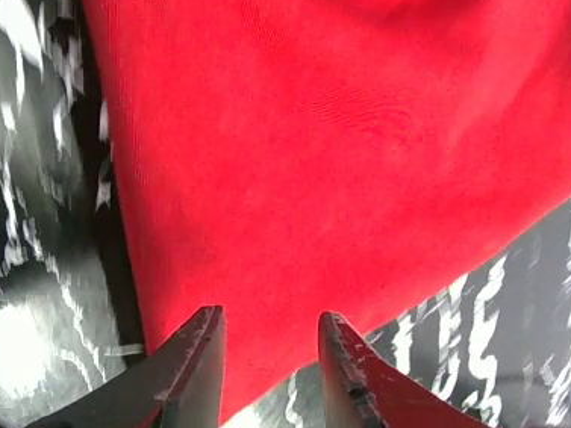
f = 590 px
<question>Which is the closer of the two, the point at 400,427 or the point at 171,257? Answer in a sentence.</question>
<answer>The point at 400,427 is nearer.</answer>
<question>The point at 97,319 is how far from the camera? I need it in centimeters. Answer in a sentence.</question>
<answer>That's 16.7 cm.</answer>
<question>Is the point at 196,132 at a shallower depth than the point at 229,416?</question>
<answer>Yes.</answer>
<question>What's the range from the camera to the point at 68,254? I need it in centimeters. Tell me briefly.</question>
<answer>15.7 cm or so.</answer>
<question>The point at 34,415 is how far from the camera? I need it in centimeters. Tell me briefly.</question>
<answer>16.0 cm or so.</answer>
